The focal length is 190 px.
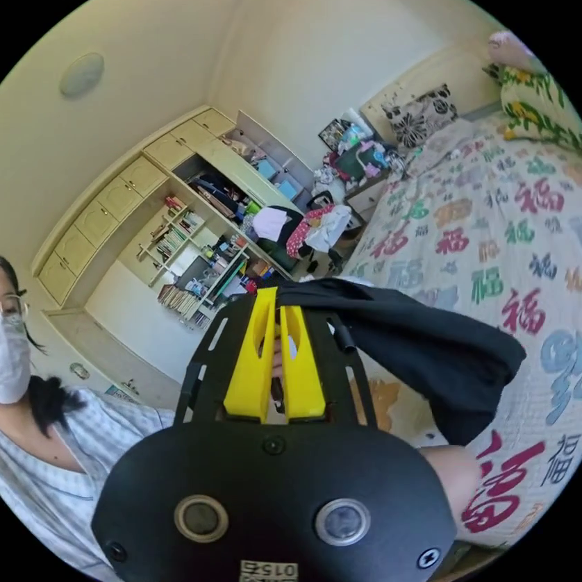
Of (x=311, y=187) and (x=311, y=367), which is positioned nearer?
(x=311, y=367)

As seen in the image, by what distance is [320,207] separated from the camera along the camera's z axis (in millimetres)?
1487

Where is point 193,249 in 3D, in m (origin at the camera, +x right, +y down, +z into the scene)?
(-1.155, -0.498, 2.104)

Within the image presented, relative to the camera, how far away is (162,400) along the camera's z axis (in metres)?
1.387

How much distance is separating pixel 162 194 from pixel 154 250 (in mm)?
661

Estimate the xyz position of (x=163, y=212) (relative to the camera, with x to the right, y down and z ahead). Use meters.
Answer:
(-1.556, -0.986, 1.970)

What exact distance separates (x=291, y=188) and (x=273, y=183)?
260 millimetres

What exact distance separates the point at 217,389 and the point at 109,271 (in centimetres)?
273.0

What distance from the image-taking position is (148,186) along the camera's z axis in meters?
1.531

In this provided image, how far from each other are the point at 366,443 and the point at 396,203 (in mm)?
1049

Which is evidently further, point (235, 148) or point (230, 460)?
point (235, 148)

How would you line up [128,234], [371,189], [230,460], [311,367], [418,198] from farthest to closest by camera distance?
1. [128,234]
2. [371,189]
3. [418,198]
4. [311,367]
5. [230,460]

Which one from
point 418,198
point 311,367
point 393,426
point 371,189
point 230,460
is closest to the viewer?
point 230,460

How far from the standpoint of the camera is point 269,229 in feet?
4.848

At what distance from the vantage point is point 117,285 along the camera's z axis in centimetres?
175.2

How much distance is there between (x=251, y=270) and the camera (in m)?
2.026

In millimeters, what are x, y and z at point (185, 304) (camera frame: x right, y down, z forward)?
(-1002, 127, 1686)

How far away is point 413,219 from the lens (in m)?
0.638

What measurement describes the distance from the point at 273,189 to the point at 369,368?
7.113 feet

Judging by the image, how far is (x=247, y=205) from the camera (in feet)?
6.704

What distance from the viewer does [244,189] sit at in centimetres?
191.5

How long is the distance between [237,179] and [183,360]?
219.5 centimetres

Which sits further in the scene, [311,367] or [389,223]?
[389,223]
